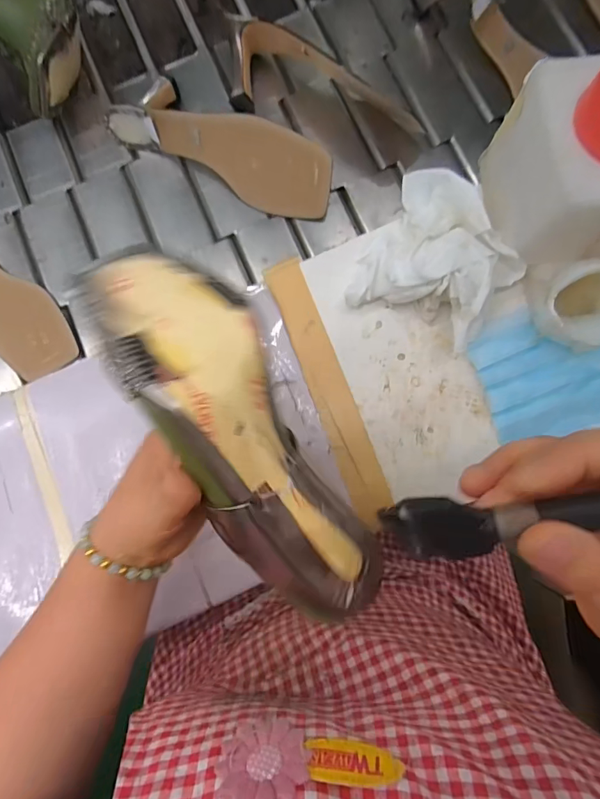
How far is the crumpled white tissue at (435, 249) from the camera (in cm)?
38.5
